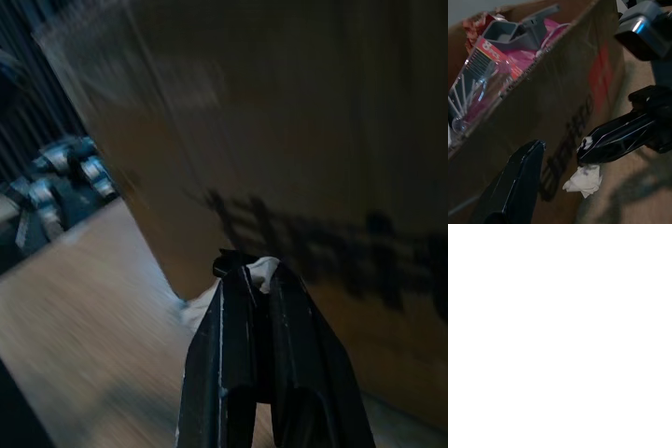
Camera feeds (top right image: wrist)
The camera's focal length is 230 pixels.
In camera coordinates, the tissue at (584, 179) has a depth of 180 mm.
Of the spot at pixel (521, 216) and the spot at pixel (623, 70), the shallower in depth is the spot at pixel (521, 216).
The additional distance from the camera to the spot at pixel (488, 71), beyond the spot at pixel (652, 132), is 87 mm.
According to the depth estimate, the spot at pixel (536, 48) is 315 mm from the camera.
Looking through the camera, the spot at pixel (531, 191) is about 87 mm away.
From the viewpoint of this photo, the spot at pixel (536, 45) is 315 mm away.
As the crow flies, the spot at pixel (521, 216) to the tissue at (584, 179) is 111 mm.
